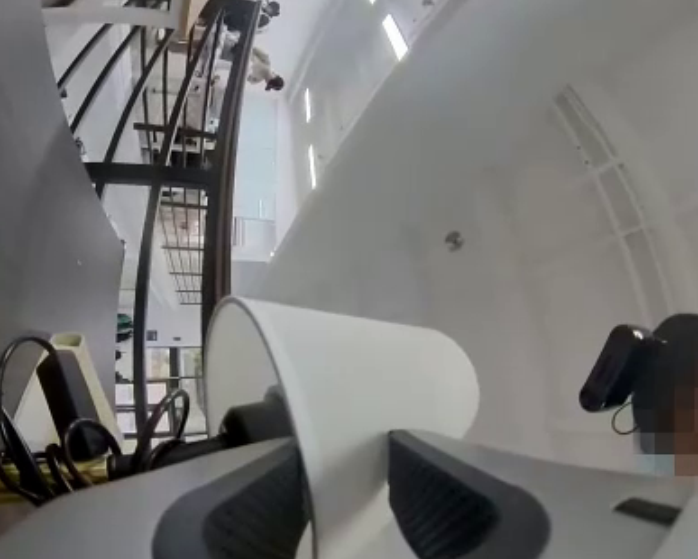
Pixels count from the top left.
From the camera, how far is point (327, 219)? Round it. 345 cm
In this picture, how far from the camera is point (193, 314)? Round it. 594 cm
Taking point (220, 179) as the reference, how far behind it is point (538, 448) in depth? Round it. 118 cm
